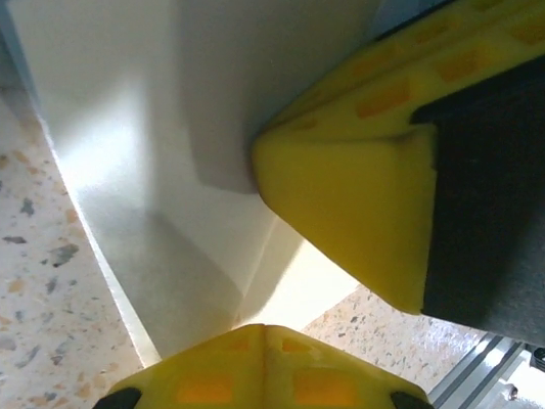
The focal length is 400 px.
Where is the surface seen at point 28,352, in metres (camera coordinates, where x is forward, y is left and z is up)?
(0.065, 0.041, -0.025)

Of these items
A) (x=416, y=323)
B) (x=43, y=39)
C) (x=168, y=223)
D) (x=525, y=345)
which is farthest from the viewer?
(x=525, y=345)

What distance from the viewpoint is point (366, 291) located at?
12.8cm

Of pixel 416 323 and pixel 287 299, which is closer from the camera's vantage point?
pixel 287 299

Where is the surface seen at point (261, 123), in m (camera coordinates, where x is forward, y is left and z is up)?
(0.083, 0.002, 0.017)

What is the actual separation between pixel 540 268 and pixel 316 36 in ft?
0.20

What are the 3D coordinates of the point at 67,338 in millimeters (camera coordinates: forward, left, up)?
(69, 36, -24)

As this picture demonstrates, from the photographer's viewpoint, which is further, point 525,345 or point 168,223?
point 525,345

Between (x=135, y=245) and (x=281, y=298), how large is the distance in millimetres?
44

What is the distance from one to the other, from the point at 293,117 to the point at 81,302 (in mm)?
52

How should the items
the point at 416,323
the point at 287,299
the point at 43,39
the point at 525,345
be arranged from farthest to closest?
1. the point at 525,345
2. the point at 416,323
3. the point at 287,299
4. the point at 43,39

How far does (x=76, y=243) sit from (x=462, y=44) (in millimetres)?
70

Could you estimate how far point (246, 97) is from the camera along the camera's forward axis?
79mm

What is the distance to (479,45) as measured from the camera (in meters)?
0.06

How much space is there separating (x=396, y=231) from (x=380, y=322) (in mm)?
89

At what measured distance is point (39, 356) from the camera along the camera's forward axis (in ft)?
0.22

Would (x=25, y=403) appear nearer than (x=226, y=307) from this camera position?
Yes

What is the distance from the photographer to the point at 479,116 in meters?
0.05

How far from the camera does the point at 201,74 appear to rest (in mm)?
71

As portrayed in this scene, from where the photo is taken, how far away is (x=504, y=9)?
67 mm

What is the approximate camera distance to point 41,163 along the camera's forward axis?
0.06m

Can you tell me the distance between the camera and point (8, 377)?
0.210 feet
